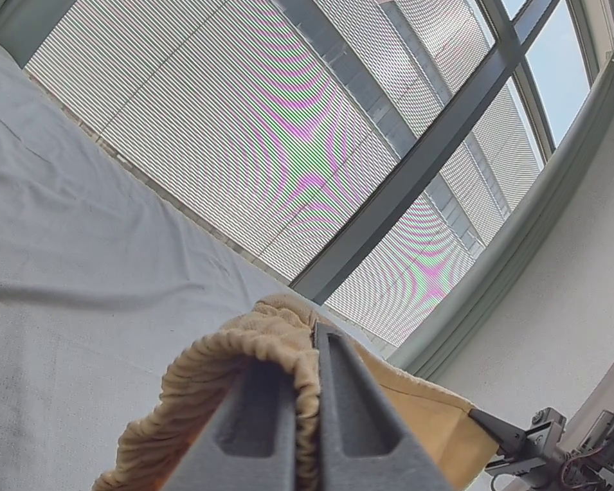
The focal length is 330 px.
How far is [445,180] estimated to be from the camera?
152.7 centimetres

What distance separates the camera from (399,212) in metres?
1.42

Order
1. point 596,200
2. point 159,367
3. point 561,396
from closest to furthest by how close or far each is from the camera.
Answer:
point 159,367 → point 561,396 → point 596,200

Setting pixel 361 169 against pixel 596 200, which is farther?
pixel 596 200

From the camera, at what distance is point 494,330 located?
1.93 meters

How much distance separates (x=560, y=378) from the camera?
1.56 m

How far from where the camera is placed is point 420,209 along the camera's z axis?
1525mm

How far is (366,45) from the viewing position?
1.14 meters

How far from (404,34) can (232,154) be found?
88.9 centimetres

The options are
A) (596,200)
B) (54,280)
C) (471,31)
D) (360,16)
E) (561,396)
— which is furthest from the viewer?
(596,200)

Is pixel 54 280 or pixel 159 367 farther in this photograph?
pixel 159 367

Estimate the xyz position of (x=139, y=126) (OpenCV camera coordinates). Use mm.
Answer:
(-541, -358, 947)

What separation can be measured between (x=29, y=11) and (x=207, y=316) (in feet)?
2.94

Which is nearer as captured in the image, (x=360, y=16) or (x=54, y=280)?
(x=54, y=280)

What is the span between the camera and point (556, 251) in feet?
6.19

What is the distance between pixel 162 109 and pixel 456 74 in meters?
1.35

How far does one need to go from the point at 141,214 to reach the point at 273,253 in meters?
0.72

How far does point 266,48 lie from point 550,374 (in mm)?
2134

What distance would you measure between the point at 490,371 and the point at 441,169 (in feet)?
4.05

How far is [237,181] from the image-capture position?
118.1cm

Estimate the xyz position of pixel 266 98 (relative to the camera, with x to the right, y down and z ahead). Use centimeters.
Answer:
(-14.3, -50.7, 107.9)

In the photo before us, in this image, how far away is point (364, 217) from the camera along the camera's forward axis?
4.834 feet

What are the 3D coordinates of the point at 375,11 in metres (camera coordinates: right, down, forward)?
(0.285, -0.909, 1.086)
